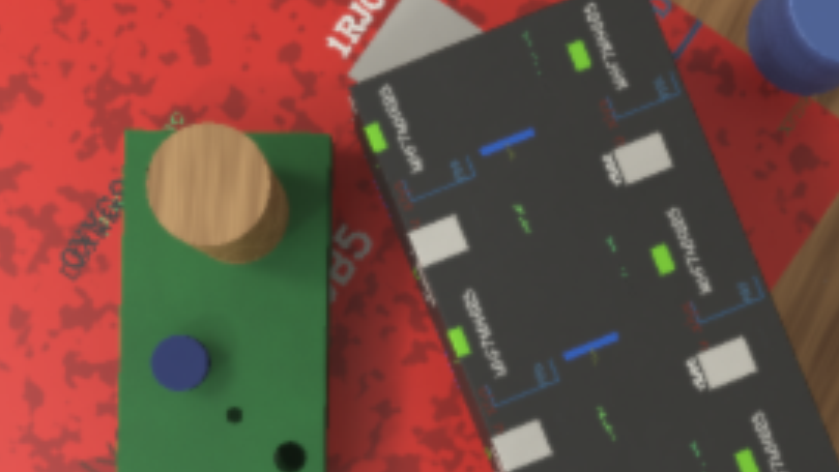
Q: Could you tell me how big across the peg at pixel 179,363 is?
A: About 1.8 centimeters.
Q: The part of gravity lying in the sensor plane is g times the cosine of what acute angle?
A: About 83 degrees.
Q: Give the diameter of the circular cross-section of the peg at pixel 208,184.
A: About 3.4 centimeters.
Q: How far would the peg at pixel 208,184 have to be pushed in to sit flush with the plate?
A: About 5.5 centimeters.
